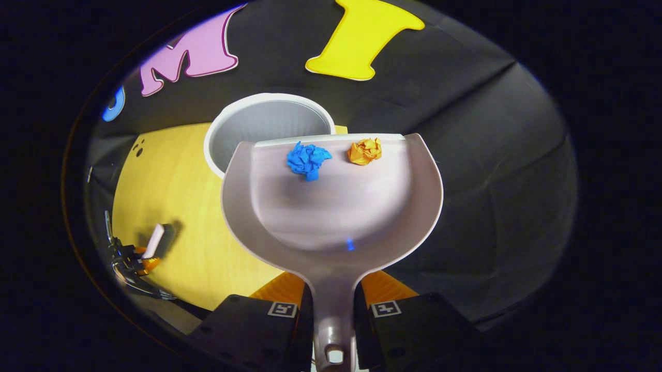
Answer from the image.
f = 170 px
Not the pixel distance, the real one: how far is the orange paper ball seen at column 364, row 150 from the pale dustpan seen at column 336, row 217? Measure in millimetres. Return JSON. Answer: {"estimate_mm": 82}
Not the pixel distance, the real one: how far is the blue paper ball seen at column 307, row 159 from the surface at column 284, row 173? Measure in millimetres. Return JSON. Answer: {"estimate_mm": 31}
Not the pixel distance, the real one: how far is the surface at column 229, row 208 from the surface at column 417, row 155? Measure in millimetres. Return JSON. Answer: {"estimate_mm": 201}
